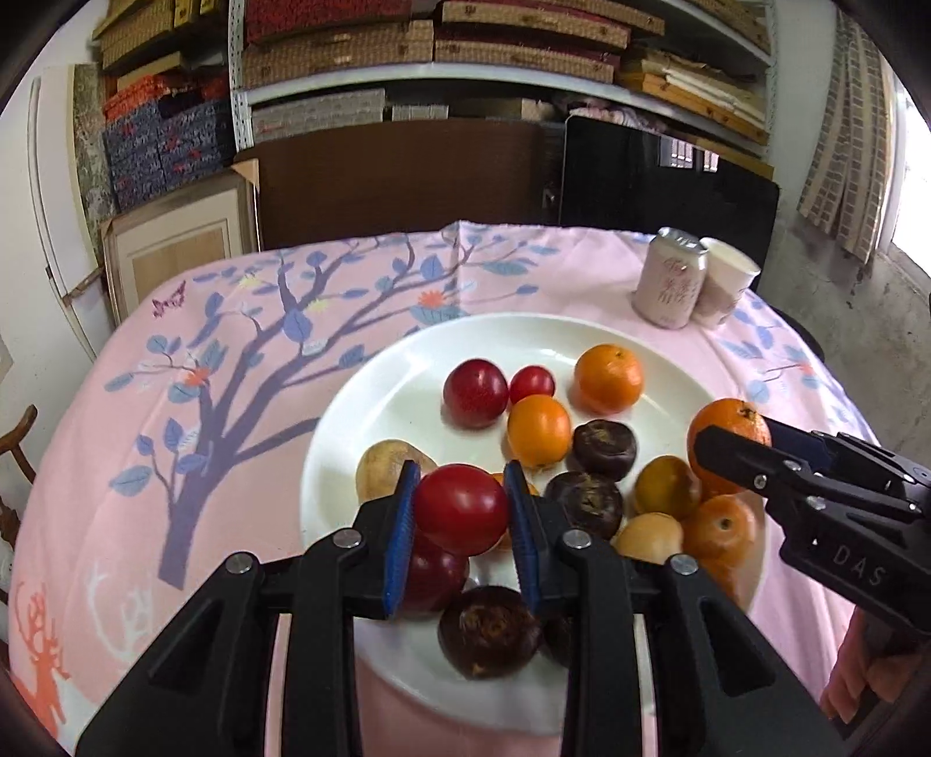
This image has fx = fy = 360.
In top-left-origin pixel coordinates, would checking whether the y of the red tomato located at (460, 505) exceeds the y of the orange located at (609, 374) return true?
a: yes
b: no
Answer: a: yes
Does the orange located at (609, 374) miss out on being the less distant of it and the red tomato located at (460, 505) from the lens?
a: no
b: yes
Answer: b: yes
To push the red tomato located at (460, 505) closer to the orange located at (609, 374), which way in the camera image should the gripper shove it, left or right?
a: right
b: left
Answer: a: right
In a right-to-left scan of the image, is the orange located at (609, 374) met after or before the midpoint?
a: before
b: after
Answer: a: before
